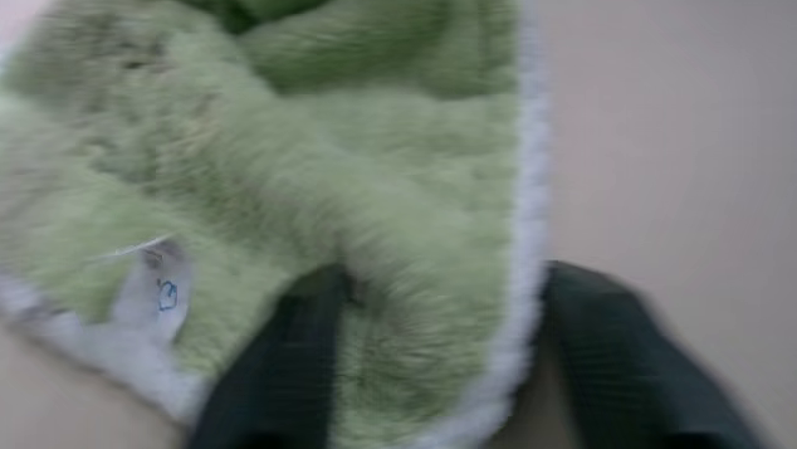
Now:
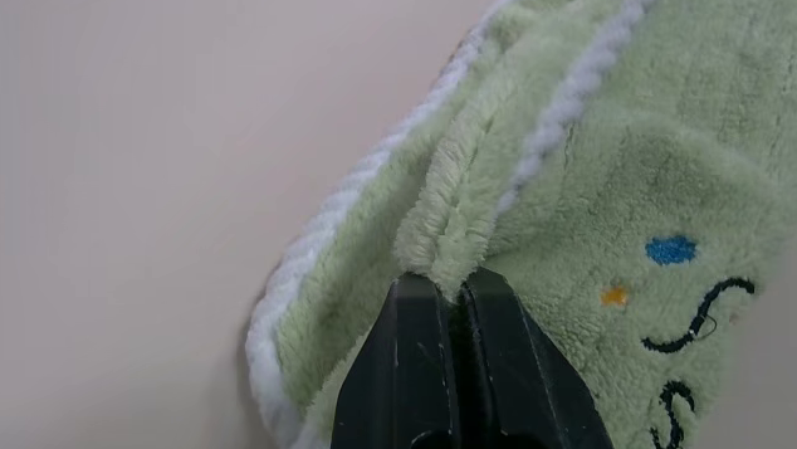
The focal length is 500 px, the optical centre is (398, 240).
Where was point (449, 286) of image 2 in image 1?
moved
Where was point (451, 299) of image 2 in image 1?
moved
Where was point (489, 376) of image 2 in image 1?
on the gripper
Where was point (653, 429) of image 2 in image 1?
moved
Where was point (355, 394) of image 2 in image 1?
on the gripper
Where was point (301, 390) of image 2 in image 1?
moved
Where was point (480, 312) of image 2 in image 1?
on the gripper
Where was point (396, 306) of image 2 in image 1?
on the gripper
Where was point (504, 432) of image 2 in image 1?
on the gripper
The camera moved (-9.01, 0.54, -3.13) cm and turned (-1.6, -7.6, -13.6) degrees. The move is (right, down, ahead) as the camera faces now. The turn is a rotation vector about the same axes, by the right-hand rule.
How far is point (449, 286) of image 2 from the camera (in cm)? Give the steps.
In image 1: it moved, so can't triangulate
Depth: about 8.2 cm
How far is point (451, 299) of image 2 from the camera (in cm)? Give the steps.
In image 1: it moved, so can't triangulate
Depth: about 8.1 cm
